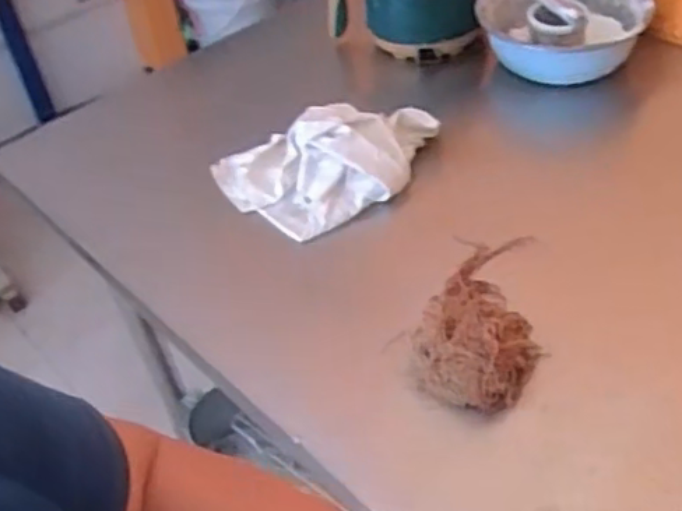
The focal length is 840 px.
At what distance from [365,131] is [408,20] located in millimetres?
273

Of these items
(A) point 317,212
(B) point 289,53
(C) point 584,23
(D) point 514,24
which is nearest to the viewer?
(A) point 317,212

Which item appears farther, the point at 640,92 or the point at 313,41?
the point at 313,41

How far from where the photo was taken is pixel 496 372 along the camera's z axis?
0.739 metres

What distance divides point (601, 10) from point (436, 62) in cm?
26.9

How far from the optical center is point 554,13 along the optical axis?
45.88 inches

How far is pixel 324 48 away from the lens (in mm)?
1352

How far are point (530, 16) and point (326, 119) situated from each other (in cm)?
38.9

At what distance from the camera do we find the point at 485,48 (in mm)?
1236

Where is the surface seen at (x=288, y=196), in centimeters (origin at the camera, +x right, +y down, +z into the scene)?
(-6.1, -7.0, 99.5)

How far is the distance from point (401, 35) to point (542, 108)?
0.247m

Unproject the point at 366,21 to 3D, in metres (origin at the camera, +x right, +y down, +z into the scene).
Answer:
(0.038, -0.345, 1.242)

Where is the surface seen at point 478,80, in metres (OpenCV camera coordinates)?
(0.206, -0.262, 1.252)

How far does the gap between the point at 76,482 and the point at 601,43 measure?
97.3cm

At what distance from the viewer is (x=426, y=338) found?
0.782 m

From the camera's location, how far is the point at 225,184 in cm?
103.5

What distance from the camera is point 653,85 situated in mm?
1222

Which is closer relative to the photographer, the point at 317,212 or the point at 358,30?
the point at 317,212

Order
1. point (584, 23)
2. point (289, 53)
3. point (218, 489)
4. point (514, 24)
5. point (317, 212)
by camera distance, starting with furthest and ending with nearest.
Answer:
point (289, 53) → point (514, 24) → point (584, 23) → point (317, 212) → point (218, 489)

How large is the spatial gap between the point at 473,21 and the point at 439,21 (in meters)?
0.083

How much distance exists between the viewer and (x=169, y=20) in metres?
1.881

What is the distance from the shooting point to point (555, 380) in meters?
1.269
